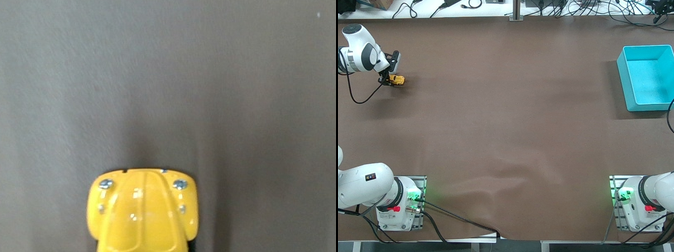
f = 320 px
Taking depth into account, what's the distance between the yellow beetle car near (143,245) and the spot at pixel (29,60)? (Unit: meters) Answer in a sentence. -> Between the yellow beetle car near (143,245) and the spot at pixel (29,60), the distance is 0.094 m.
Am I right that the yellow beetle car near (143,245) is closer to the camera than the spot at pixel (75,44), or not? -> yes
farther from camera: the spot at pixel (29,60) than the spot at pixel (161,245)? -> yes
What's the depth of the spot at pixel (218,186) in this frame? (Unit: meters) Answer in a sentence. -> The distance between the lens and the spot at pixel (218,186) is 0.150 m.
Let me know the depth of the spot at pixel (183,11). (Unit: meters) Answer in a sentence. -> From the viewpoint of this photo, the spot at pixel (183,11) is 0.147 m away.
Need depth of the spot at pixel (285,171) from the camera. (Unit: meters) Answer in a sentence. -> The estimated depth of the spot at pixel (285,171) from the camera is 0.150 m.
